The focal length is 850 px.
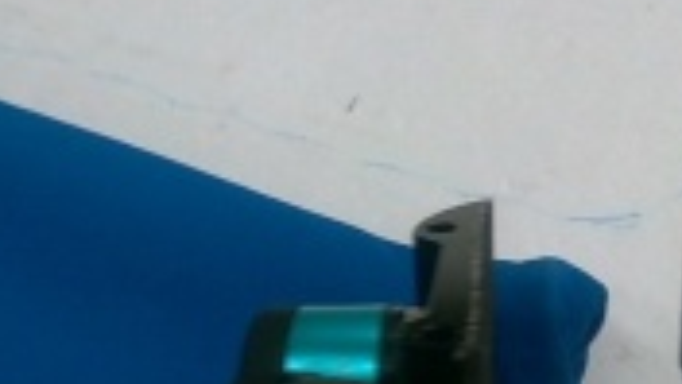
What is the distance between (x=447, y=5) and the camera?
0.20 m

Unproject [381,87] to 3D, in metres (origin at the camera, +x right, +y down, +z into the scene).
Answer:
(0.009, -0.022, 0.181)

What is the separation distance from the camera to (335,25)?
194mm

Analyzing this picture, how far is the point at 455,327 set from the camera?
2.99 inches

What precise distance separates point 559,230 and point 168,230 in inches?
2.68

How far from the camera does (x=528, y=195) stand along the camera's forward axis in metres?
0.16

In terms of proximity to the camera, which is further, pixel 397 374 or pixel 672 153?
pixel 672 153

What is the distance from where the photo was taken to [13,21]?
0.665ft

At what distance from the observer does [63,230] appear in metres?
0.14

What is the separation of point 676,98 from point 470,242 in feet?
0.34

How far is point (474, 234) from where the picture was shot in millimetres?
92

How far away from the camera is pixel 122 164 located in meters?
0.15

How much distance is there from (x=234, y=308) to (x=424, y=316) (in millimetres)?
55

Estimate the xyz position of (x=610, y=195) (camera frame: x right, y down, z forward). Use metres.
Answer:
(0.052, 0.000, 0.157)

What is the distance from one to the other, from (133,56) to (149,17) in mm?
12

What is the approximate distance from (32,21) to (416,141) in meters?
0.09

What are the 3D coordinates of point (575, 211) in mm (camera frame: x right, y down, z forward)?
(44, 3, 155)

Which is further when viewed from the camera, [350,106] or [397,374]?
[350,106]

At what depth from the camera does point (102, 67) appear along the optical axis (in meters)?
0.19

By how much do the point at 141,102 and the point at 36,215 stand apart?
0.04m
